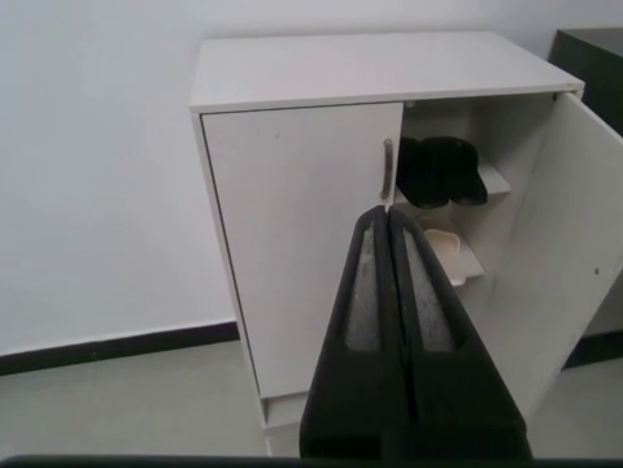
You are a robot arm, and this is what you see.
the cabinet near column 367, row 65 vs point column 571, row 47, which is further away
Answer:
point column 571, row 47
Of point column 40, row 144 and point column 595, row 294, which sits deeper in the scene?
Answer:
point column 40, row 144
Point column 579, row 204 and point column 149, row 39: how much farther off is the second one (cm)? Number only.
Answer:
13.7
Depth of point column 61, row 346 minus depth of point column 604, row 85 (cm)? Number only.
Answer:
40.1
need distance the cabinet near column 367, row 65 to point column 604, row 85
Answer in cm. Number only.
Answer:
38.9
